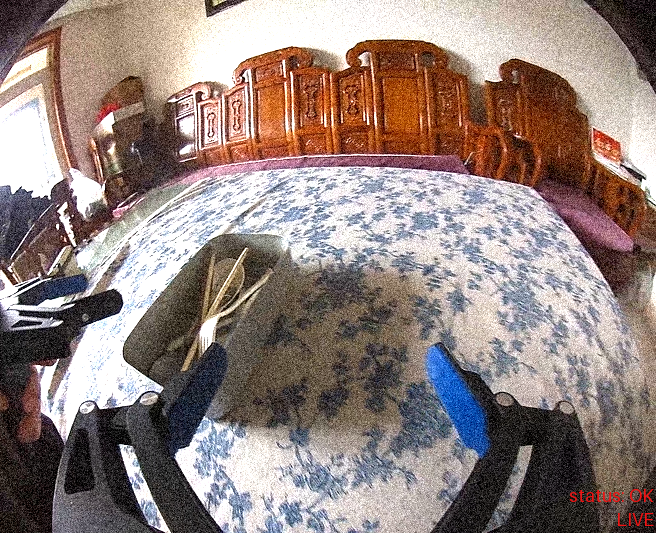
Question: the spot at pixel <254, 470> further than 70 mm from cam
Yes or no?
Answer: yes

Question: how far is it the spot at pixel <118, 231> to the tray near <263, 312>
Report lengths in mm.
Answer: Just about 709 mm.

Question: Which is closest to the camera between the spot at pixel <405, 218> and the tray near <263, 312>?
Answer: The tray near <263, 312> is in front.

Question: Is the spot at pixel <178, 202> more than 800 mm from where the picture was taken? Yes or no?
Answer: no

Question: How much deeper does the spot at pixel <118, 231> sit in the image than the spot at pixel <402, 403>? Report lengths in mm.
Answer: Something like 400 mm.

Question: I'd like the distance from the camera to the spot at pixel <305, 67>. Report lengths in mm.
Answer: It's 1006 mm away.

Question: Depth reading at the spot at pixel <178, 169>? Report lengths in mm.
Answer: Roughly 1525 mm.

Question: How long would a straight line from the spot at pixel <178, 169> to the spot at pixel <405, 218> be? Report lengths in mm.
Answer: 1810 mm

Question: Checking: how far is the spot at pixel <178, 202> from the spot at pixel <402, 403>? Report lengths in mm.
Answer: Approximately 741 mm.

